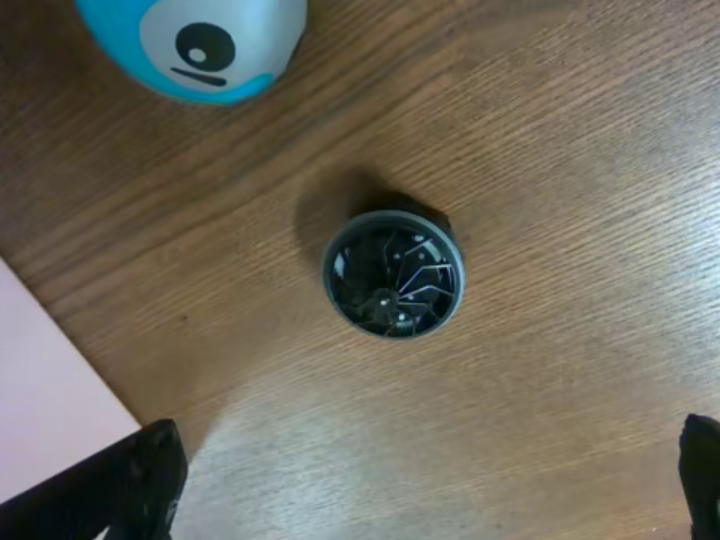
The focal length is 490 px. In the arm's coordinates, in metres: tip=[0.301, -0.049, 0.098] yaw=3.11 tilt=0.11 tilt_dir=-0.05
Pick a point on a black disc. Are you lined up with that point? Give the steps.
Black disc: at (392, 276)
Spot straight below the gripper: (447, 267)
Offset right in the image ≈ -0.019 m
Offset up in the image ≈ -0.004 m
Image right, in the arm's axes = (cos(yaw), sin(yaw)) = (cos(3.11), sin(3.11)) = (-1.000, 0.032)
Image up, in the arm's axes = (-sin(yaw), cos(yaw)) = (-0.032, -1.000)
Move = offset right * image right + offset up * image up = -0.019 * (-1.000, 0.032) + (-0.004) * (-0.032, -1.000) = (0.019, 0.003) m
New position = tip + move = (0.301, -0.049) + (0.019, 0.003) = (0.320, -0.046) m
Distance to move = sqrt(0.019^2 + 0.003^2) = 0.019 m
Lined up (within 0.02 m)? 0.019 < 0.02, so yes
